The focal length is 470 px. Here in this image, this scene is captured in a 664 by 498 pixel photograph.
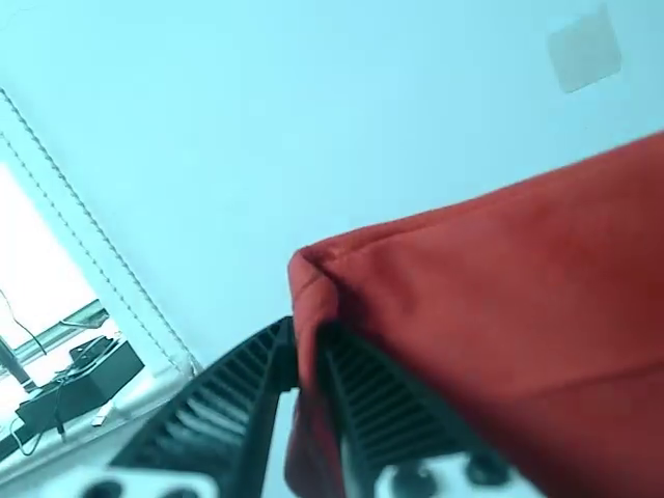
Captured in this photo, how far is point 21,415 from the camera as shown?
72.1cm

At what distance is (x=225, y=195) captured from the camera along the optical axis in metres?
0.572

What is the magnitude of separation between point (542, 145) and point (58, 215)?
58.4cm

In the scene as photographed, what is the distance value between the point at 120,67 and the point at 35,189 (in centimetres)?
19.0

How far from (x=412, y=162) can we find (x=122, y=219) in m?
0.367

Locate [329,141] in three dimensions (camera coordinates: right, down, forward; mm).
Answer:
(-1, -125, 539)

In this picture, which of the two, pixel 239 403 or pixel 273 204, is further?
pixel 273 204

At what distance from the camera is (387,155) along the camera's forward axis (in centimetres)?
53.4

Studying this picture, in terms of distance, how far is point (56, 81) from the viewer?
1.829 ft

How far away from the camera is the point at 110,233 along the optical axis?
0.603 metres

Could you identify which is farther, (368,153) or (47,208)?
(47,208)

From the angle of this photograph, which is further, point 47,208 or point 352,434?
point 47,208

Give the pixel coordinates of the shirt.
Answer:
[498,312]

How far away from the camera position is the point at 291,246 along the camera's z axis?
57.8 centimetres

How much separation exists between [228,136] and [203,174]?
0.186ft

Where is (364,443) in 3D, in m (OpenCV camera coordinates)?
(0.006, 0.035, 0.084)

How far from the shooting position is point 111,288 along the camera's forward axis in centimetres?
61.4

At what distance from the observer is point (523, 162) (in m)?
0.516

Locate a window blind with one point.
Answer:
(84, 229)
